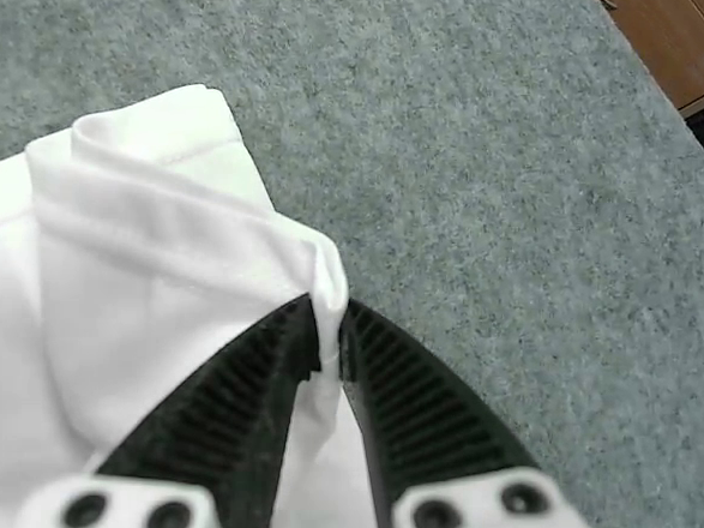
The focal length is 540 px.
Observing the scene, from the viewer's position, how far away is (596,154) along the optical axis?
0.236 metres

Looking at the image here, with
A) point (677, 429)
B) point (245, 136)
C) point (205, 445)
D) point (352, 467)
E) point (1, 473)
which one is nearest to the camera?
point (205, 445)

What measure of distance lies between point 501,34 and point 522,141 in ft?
0.166

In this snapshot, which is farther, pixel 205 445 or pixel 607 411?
pixel 607 411

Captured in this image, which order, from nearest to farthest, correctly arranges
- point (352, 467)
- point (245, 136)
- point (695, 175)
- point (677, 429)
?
1. point (352, 467)
2. point (245, 136)
3. point (677, 429)
4. point (695, 175)

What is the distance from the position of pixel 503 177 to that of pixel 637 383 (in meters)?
0.095

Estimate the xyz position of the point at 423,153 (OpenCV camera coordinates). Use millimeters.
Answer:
(28, -43, 208)

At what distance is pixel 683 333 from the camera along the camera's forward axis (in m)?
0.228

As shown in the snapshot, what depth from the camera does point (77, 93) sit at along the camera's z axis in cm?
17.4

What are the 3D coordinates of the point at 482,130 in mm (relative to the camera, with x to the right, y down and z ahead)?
(53, -54, 219)

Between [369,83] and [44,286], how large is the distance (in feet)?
0.435

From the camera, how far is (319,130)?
0.197m

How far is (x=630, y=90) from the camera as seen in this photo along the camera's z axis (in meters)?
0.252

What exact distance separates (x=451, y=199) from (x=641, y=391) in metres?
0.104

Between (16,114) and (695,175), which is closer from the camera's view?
(16,114)

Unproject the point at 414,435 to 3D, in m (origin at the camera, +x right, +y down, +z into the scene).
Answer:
(0.010, 0.029, 0.092)

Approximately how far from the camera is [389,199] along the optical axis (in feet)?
0.650

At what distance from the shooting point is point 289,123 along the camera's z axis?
0.193m

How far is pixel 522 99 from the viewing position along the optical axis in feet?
0.755

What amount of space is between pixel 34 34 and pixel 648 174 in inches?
9.68

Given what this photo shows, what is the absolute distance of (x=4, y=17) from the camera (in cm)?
17.2

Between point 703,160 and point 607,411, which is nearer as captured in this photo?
point 607,411

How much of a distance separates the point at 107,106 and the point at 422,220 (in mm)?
114
